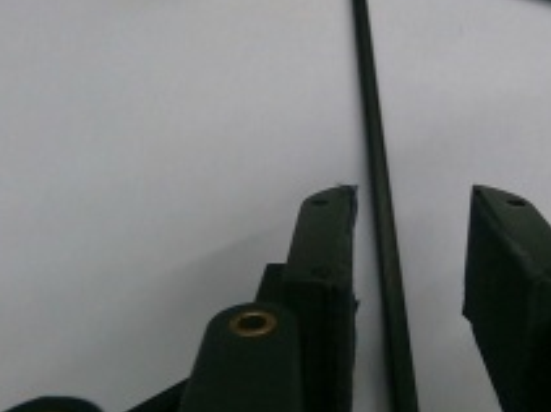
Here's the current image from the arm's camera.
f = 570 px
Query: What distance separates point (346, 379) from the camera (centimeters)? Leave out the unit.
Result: 8
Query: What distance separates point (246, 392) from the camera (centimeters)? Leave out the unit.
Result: 6
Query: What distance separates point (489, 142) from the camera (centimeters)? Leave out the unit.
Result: 15
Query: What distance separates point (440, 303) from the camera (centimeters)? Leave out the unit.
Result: 13
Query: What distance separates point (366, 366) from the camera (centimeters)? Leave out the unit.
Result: 13
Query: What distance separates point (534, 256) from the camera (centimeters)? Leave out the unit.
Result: 7
